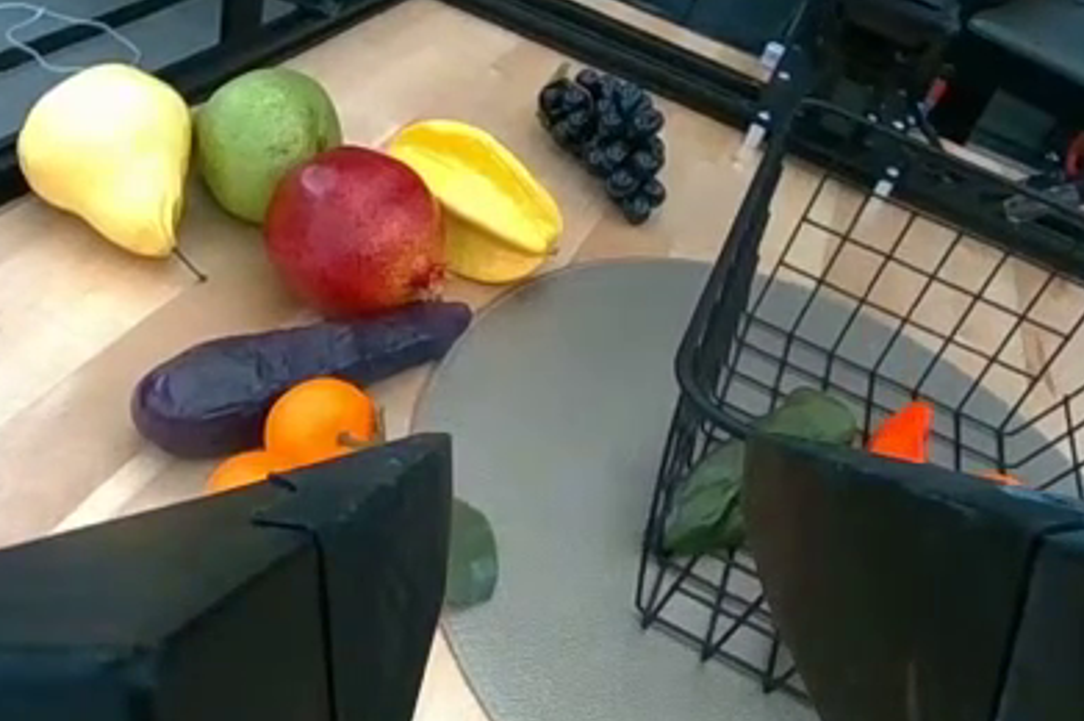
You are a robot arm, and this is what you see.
Query: How far is the purple eggplant @ x=200, y=400 from me, looking through this camera?
Result: 359 millimeters
Query: Confirm or deny: the pear @ x=109, y=123 is wider than 40 millimeters. Reply YES or NO.
Result: YES
Query: Looking at this photo, is the red apple @ x=356, y=223 or the yellow fruit @ x=503, y=217 farther from where the picture was taken?
Result: The yellow fruit
Query: Any idea how wide the red apple @ x=356, y=223 is?
Result: 86 millimeters
Query: depth of the pear @ x=109, y=123
Result: 429 millimeters
Query: What is the direct line distance between the red apple @ x=356, y=223 and the purple eggplant @ x=200, y=400?
Result: 110 millimeters
